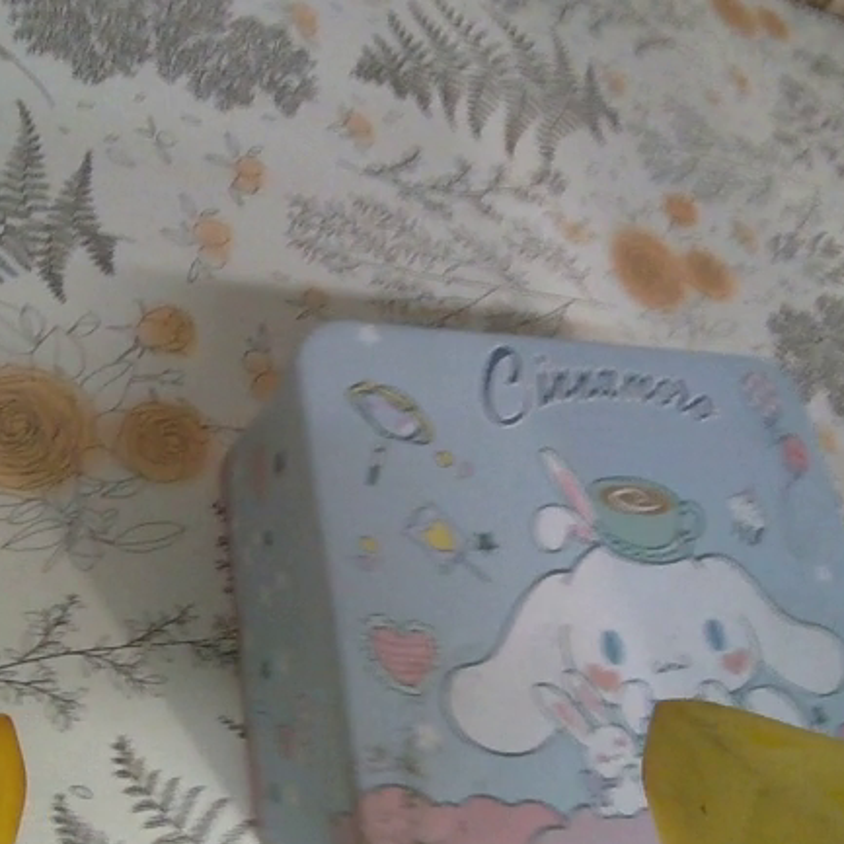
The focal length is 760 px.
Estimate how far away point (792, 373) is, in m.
0.375
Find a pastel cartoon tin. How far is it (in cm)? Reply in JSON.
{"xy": [503, 544], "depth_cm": 17.7}
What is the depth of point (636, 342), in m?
0.337
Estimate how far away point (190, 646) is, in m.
0.216
